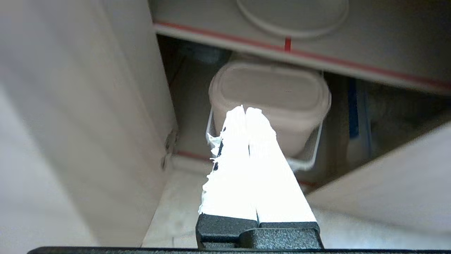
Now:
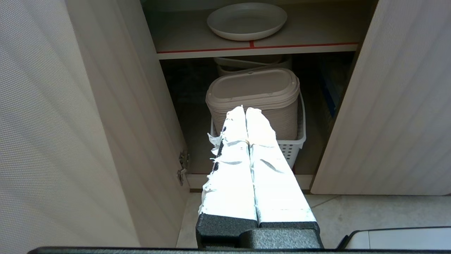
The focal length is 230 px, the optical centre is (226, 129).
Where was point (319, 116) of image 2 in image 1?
[333, 121]
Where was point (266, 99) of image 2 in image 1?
[285, 119]
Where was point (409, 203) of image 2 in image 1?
[389, 229]
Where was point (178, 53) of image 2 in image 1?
[184, 31]
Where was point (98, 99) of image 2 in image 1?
[46, 135]
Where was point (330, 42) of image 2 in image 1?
[391, 70]
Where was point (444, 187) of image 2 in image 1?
[431, 229]
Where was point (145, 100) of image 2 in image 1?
[127, 99]
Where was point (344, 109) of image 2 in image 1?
[375, 164]
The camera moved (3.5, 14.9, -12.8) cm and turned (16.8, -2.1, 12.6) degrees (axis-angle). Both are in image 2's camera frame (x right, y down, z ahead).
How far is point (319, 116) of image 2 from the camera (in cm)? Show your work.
Match in image 1: (333, 121)
Lens distortion: small
With the camera's turn undone = (333, 121) rotated by (-16.8, 2.1, -12.6) degrees = (349, 164)
Disparity in y = 164 - 116 = 48 px
Pixels from centre = 164 - 129 = 35 px
Depth = (focal length * move down - pixels from centre * move ahead) / disparity = (230 * 14.9 - 35 * (-12.8)) / 48 = (3427 - (-448)) / 48 = 3875 / 48 = 80.7 cm
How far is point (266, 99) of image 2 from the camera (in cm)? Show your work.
Match in image 1: (285, 119)
Lens distortion: small
With the camera's turn undone = (285, 119) rotated by (-16.8, 2.1, -12.6) degrees = (299, 173)
Disparity in y = 173 - 99 = 74 px
Pixels from centre = 173 - 129 = 44 px
Depth = (focal length * move down - pixels from centre * move ahead) / disparity = (230 * 14.9 - 44 * (-12.8)) / 74 = (3427 - (-563.2)) / 74 = 3990.2 / 74 = 53.9 cm
